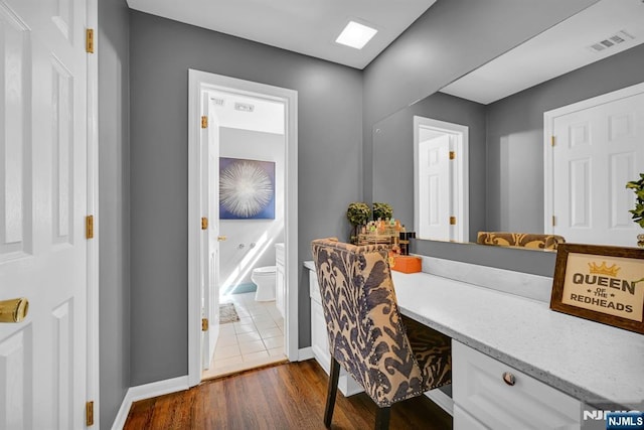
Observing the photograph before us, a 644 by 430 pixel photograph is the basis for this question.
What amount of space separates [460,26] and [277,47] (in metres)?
1.33

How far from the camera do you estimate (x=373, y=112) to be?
2.44 metres

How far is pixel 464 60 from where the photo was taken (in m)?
1.62

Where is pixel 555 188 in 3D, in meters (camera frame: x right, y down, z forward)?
(1.00, -0.11, 1.21)

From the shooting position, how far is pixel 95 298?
48.6 inches

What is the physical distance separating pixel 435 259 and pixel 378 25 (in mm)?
1672

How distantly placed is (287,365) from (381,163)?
70.4 inches

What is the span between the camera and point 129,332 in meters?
1.78

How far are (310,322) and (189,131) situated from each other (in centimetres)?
173

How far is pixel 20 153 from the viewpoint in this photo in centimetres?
78

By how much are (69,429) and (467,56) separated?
8.19ft

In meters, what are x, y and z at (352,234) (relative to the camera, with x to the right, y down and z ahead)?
(0.27, 0.17, 2.52)

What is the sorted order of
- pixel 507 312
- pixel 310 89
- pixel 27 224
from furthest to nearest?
pixel 310 89 → pixel 507 312 → pixel 27 224

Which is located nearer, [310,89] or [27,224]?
[27,224]

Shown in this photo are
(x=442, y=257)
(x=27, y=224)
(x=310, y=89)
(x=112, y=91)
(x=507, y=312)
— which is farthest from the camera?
(x=310, y=89)

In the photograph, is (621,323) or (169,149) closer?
(621,323)

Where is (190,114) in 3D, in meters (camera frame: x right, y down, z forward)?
(-0.91, -0.69, 1.95)

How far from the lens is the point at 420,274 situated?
6.02ft

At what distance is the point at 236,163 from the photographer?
4082mm

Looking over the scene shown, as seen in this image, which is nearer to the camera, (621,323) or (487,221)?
(621,323)

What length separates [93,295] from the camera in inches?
48.1

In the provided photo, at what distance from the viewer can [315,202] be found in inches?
93.4

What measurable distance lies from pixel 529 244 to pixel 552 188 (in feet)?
0.89
